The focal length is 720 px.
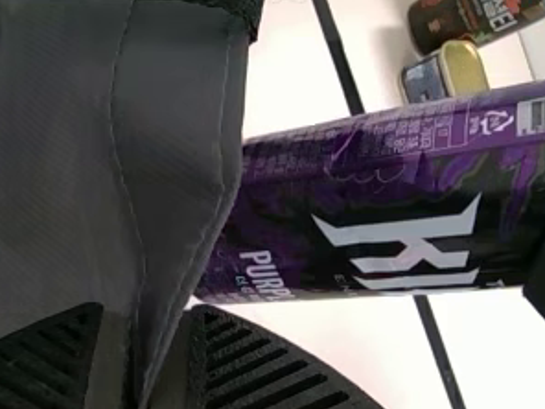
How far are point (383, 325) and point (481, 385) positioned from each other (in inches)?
5.12

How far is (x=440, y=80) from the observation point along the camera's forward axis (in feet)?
1.998

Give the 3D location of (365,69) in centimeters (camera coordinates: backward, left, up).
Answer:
(-61.7, -7.5, 11.1)

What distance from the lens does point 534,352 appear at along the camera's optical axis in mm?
686

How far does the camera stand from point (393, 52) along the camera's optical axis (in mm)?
649

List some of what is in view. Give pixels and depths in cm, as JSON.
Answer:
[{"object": "tin", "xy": [448, 72], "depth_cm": 60.7}]

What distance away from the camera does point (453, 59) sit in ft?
2.002

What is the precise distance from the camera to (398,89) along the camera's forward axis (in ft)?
2.101

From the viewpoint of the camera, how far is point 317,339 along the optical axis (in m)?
0.504

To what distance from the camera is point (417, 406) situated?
557mm

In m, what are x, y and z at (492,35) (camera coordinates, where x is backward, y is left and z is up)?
(-0.619, -0.177, 0.136)

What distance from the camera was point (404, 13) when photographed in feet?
2.211
